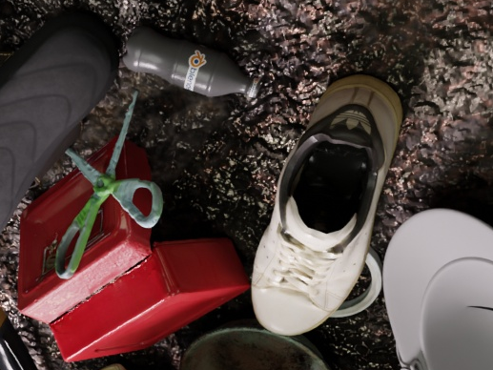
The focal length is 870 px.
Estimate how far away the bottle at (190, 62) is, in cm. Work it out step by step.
Edges: (126, 44), (257, 87)
Actual span parallel to the image plane ≈ 11.0 cm
Span in the image = sqrt((257 - 126)^2 + (87 - 44)^2) = 138 px
Depth = focal length * actual span / span in the image = 870 * 11.0 / 138 = 69.3 cm
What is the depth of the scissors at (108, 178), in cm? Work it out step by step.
Edges: (136, 93), (61, 278)
Actual span parallel to the image plane ≈ 16.7 cm
Span in the image = sqrt((136 - 61)^2 + (278 - 93)^2) = 200 px
Depth = focal length * actual span / span in the image = 870 * 16.7 / 200 = 72.6 cm
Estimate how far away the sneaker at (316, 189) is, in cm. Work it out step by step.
Edges: (344, 77), (311, 330)
Actual span parallel to the image plane ≈ 20.4 cm
Span in the image = sqrt((344 - 311)^2 + (330 - 77)^2) = 255 px
Depth = focal length * actual span / span in the image = 870 * 20.4 / 255 = 69.6 cm
